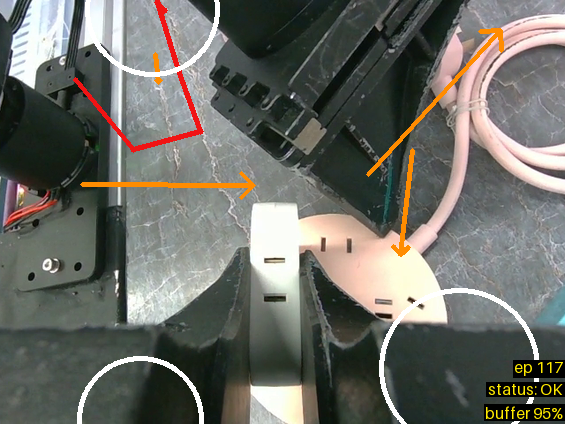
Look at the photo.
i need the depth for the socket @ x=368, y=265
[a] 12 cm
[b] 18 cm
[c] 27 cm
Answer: b
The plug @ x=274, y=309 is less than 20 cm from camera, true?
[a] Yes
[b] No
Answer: a
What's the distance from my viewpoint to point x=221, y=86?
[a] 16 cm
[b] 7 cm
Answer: a
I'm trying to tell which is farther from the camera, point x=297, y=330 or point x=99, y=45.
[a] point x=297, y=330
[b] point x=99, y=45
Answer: b
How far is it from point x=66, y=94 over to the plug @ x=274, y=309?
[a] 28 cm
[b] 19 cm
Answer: a
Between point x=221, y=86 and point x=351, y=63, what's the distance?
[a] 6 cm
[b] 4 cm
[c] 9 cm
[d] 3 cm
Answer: a
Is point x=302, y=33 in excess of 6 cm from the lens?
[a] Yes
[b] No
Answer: a
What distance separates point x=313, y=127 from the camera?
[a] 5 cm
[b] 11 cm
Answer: b
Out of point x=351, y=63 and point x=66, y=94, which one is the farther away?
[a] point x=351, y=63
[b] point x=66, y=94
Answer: b
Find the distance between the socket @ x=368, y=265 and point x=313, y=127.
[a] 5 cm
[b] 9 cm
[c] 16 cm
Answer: b
